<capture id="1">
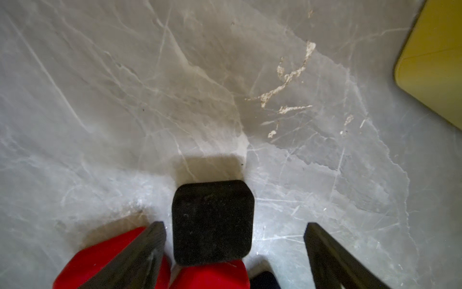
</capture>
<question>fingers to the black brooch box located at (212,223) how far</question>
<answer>About 1.0 in.</answer>
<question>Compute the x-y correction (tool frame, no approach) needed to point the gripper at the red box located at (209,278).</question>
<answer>0.7 in left / 2.3 in down.</answer>
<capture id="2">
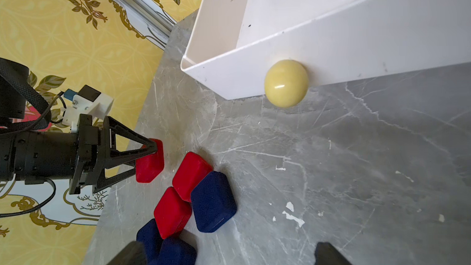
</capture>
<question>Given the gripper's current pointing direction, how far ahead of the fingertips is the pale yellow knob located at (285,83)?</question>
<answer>About 2.6 in.</answer>
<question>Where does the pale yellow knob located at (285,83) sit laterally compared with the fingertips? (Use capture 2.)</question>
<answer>1.4 in right.</answer>
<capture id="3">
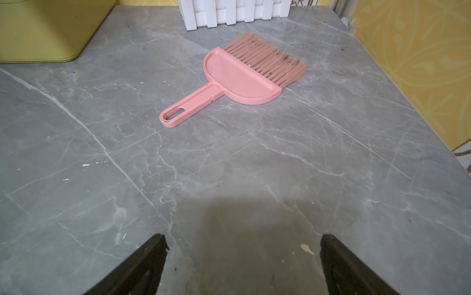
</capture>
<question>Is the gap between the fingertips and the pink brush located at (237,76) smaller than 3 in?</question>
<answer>No.</answer>
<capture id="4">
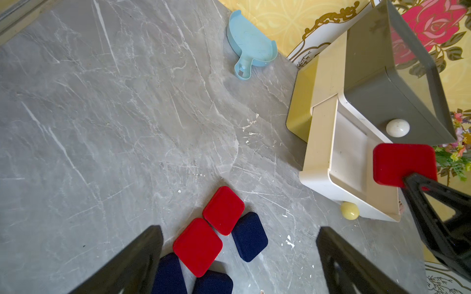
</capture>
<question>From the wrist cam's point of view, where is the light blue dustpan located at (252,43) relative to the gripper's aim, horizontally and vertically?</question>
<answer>1.5 in right / 4.3 in up.</answer>
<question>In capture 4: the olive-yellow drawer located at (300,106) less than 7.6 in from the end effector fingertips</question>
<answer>No.</answer>
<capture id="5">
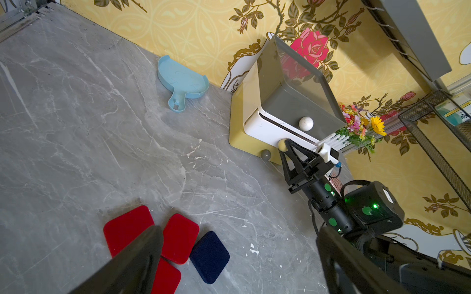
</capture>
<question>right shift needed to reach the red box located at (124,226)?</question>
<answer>No.</answer>
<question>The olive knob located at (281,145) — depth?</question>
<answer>About 15.8 in.</answer>
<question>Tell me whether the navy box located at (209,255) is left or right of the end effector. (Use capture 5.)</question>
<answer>Left.</answer>
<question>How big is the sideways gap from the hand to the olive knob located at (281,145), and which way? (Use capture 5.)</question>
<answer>4.3 in right.</answer>
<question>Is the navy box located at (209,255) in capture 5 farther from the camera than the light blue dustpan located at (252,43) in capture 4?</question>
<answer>No.</answer>
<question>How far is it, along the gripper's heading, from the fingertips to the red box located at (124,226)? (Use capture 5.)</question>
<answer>About 3.9 in.</answer>
